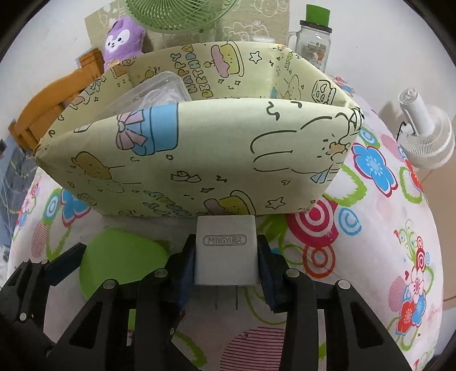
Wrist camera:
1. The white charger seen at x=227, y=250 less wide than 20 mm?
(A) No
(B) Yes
A
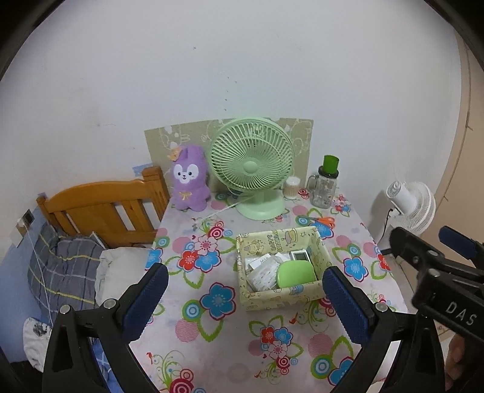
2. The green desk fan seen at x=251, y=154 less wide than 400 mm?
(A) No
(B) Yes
B
